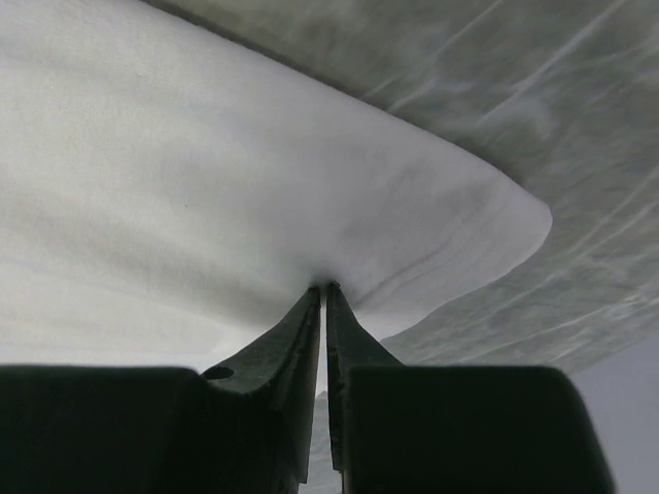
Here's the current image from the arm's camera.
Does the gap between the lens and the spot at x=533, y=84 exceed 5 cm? Yes
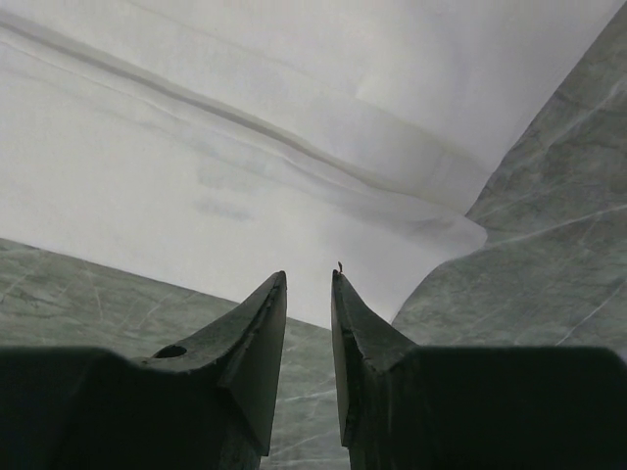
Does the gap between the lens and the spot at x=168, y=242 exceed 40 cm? No
